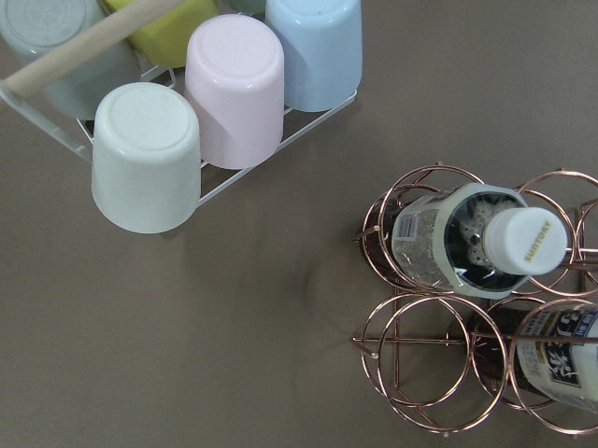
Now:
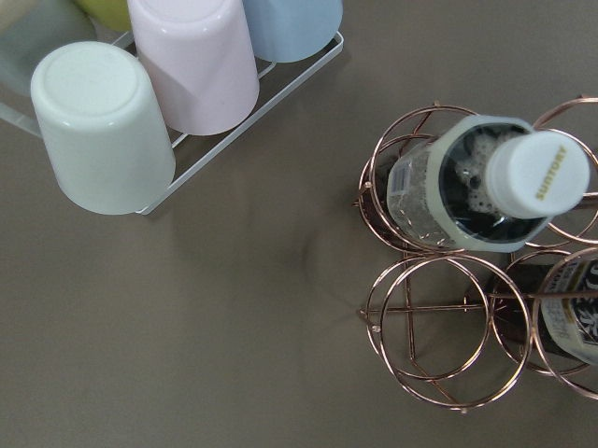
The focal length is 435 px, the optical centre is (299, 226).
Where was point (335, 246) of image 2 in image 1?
[335, 277]
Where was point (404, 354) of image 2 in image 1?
[389, 380]
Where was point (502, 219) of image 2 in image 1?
[493, 272]
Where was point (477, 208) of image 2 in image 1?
[475, 261]
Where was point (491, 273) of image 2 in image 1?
[473, 314]
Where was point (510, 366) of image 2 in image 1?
[485, 398]
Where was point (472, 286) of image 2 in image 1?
[455, 323]
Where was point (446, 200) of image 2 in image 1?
[449, 252]
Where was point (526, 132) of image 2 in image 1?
[518, 202]
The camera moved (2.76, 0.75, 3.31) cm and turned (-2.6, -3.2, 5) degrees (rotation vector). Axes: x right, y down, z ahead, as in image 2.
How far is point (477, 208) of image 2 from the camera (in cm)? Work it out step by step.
Match in image 1: (475, 261)
Lens distortion: small
With the camera's turn undone = (475, 261) rotated by (2.6, 3.2, -5) degrees = (505, 225)
Parallax in x = 505 - 477 = 28 px
Pixels from centre = 505 - 299 = 206 px
Depth = (focal length · move right - pixels from centre · move ahead) / parallax = (435 · 2.76 - 206 · 3.31) / 28 = (1200.6 - 681.86) / 28 = 518.74 / 28 = 18.5 cm
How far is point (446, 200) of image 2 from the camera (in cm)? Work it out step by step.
Match in image 1: (449, 252)
Lens distortion: small
With the camera's turn undone = (449, 252) rotated by (2.6, 3.2, -5) degrees = (477, 218)
Parallax in x = 477 - 446 = 31 px
Pixels from centre = 477 - 299 = 178 px
Depth = (focal length · move right - pixels from centre · move ahead) / parallax = (435 · 2.76 - 178 · 3.31) / 31 = (1200.6 - 589.18) / 31 = 611.42 / 31 = 19.7 cm
